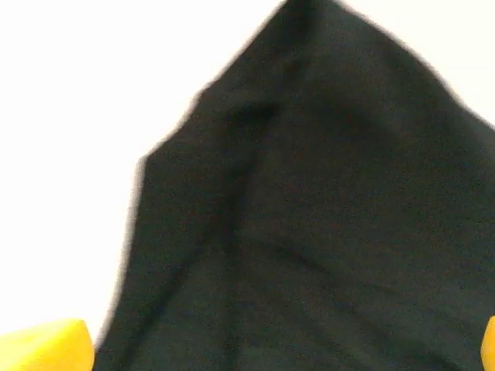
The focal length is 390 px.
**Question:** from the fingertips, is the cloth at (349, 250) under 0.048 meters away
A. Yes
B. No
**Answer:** B

